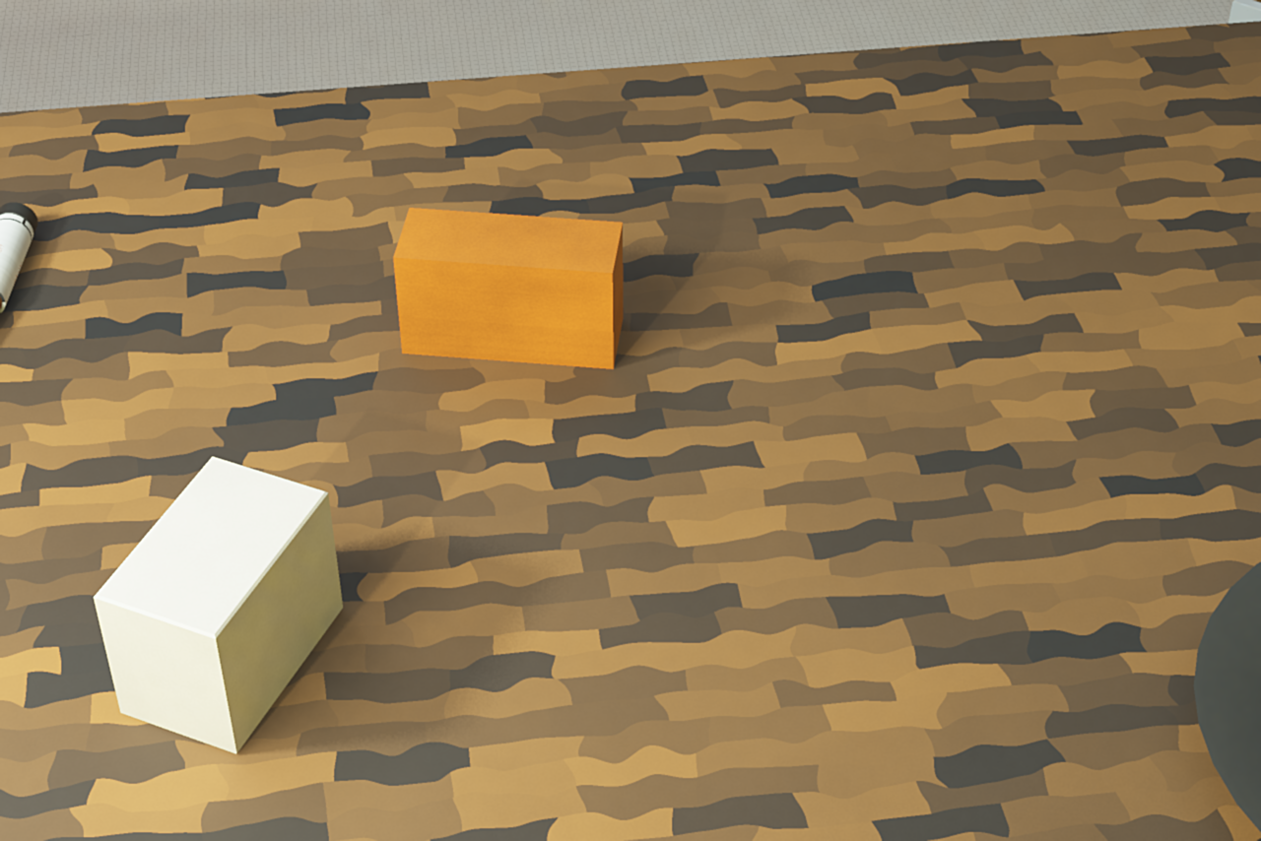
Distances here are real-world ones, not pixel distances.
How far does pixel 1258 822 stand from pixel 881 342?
0.257 m

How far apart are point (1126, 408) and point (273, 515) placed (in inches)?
12.62

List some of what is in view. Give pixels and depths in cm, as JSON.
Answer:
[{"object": "block", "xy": [509, 288], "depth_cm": 82.2}]

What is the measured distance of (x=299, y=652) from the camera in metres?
0.727

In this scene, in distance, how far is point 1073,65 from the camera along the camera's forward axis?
99.7cm

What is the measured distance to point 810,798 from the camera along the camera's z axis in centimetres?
69.0

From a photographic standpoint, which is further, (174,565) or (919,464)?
(919,464)

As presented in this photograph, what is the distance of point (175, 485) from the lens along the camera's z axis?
795 millimetres

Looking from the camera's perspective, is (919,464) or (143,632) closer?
(143,632)

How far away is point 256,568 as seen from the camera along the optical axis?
688 millimetres

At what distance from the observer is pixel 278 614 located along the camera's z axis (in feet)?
2.308

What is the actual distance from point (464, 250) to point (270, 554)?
0.570 feet

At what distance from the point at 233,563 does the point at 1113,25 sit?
1.774 m

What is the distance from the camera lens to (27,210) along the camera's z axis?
0.894 meters

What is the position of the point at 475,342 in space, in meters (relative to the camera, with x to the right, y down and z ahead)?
(-0.058, -0.029, 0.841)

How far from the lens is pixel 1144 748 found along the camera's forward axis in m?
0.704

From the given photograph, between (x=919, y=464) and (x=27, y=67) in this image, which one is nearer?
(x=919, y=464)

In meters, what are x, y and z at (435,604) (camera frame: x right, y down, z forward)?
(-0.065, 0.062, 0.752)
